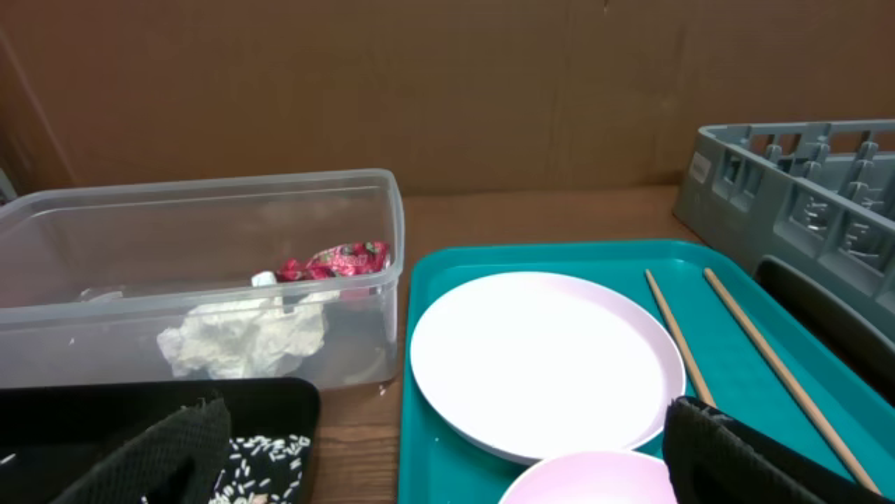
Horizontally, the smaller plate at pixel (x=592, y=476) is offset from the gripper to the right.
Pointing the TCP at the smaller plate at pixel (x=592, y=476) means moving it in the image down.
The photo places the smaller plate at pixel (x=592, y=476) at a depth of twenty-two centimetres.
